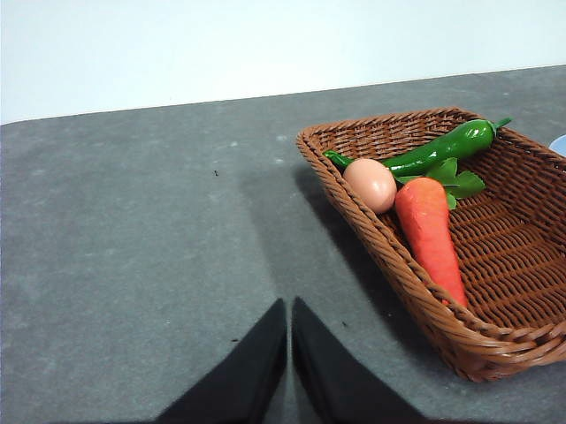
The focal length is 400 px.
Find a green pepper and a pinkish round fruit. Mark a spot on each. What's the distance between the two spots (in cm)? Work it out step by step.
Green pepper: pixel (441, 148), depth ≈ 38.8 cm
Pinkish round fruit: pixel (371, 185), depth ≈ 34.1 cm
Offset in the image plane ≈ 8.6 cm
Depth offset = 38.8 − 34.1 = 4.7 cm
Distance = √(offset in the image plane² + depth offset²) = √(8.6² + 4.7²) = 9.8 cm
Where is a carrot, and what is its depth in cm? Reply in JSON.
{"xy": [432, 233], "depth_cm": 28.5}
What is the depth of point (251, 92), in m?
0.702
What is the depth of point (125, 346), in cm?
26.7
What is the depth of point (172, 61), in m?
0.646
